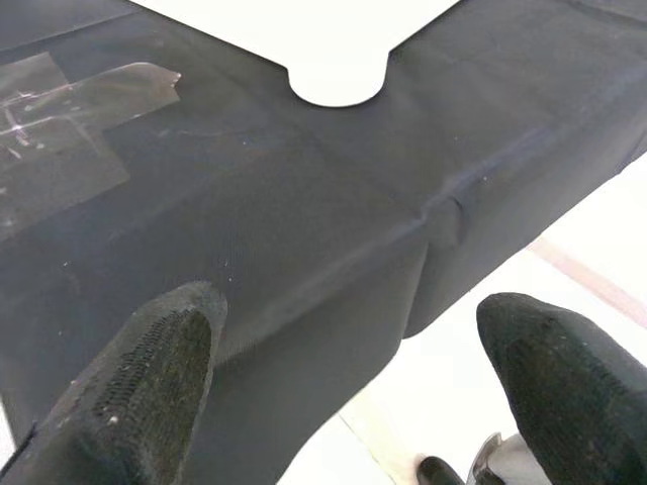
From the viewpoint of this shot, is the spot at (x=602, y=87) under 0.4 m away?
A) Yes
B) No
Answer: A)
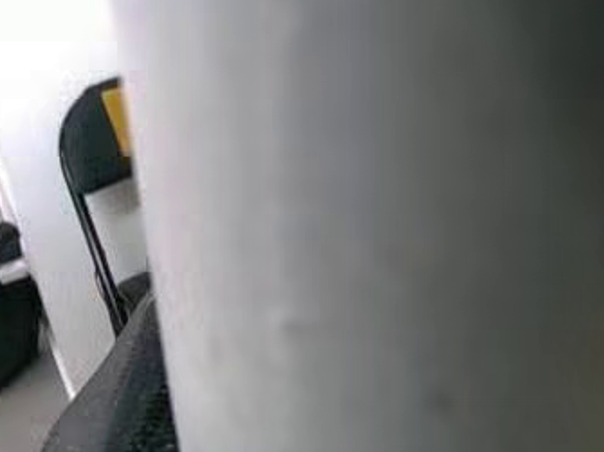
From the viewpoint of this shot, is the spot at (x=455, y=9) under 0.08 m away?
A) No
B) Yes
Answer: B)
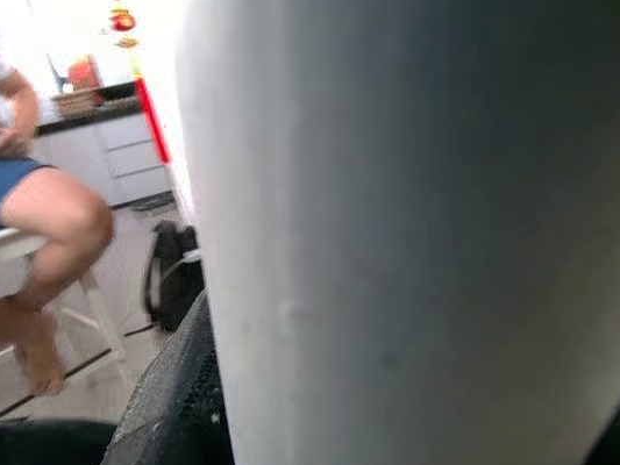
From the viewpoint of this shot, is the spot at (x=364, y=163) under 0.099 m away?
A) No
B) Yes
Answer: B)
